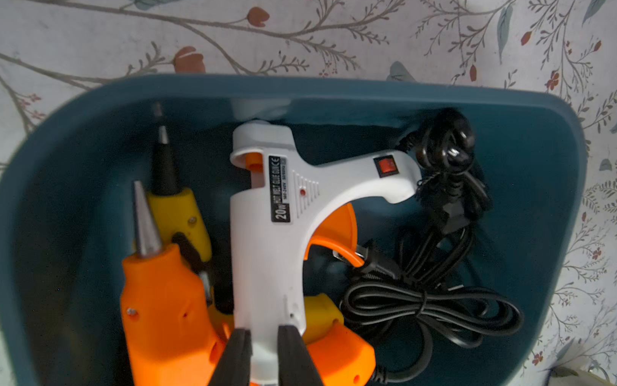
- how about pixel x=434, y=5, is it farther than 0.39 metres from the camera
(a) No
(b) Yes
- (a) No
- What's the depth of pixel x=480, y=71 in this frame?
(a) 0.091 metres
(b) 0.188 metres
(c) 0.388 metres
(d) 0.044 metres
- (b) 0.188 metres
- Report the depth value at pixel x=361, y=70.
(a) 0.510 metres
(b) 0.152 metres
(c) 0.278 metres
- (b) 0.152 metres
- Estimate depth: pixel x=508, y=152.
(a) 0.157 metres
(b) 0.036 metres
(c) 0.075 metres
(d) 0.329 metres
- (a) 0.157 metres
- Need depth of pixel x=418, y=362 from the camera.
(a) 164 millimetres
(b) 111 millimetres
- (a) 164 millimetres
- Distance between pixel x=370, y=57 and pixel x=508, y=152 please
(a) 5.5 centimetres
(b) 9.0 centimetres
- (b) 9.0 centimetres
